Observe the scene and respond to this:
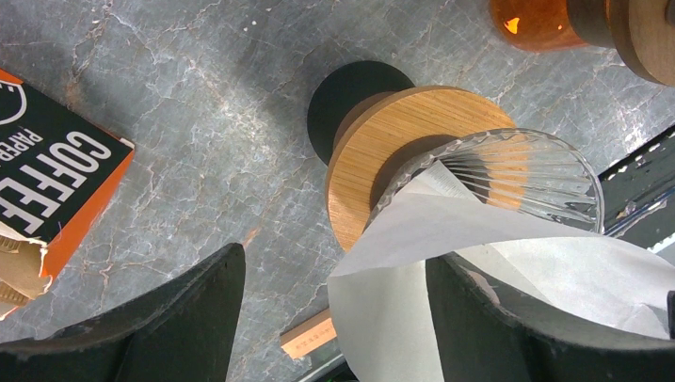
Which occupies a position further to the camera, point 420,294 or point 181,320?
point 420,294

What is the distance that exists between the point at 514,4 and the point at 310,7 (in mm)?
140

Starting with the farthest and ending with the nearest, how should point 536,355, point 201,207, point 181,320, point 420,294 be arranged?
point 201,207, point 420,294, point 181,320, point 536,355

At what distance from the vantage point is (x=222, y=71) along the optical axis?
293mm

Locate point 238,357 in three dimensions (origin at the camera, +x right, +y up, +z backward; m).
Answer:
(-0.099, -0.167, -0.404)

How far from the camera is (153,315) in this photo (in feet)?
0.27

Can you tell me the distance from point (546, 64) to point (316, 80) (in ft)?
0.61

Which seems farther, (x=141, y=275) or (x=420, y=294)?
(x=141, y=275)

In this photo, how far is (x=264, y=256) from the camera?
1.184 ft

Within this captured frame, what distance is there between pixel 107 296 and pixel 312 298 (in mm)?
181

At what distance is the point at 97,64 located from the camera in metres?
0.28

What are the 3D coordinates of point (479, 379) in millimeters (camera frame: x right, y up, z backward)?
(32, -43, -91)

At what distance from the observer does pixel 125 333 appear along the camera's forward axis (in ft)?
0.23

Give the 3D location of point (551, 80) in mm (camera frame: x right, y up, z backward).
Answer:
(177, 91, -336)

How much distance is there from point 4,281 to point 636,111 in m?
0.47

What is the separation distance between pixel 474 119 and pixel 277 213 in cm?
20.5

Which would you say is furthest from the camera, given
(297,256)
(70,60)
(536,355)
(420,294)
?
(297,256)

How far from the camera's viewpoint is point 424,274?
14.5 centimetres

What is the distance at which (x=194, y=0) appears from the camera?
27.2 centimetres

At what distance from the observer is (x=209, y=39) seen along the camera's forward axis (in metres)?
0.28

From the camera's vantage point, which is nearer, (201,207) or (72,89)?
(72,89)

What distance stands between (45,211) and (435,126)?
0.640ft

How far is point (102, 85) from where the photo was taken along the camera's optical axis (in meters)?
0.28
